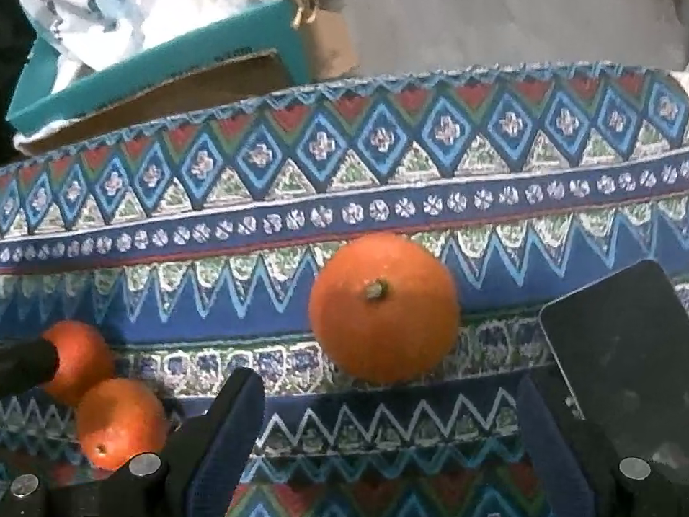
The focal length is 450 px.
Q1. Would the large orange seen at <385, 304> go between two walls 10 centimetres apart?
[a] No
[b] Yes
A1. [b] Yes

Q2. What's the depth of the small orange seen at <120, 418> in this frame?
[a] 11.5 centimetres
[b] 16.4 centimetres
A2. [b] 16.4 centimetres

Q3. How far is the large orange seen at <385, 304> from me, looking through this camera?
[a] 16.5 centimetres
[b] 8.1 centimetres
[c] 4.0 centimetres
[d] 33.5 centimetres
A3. [a] 16.5 centimetres

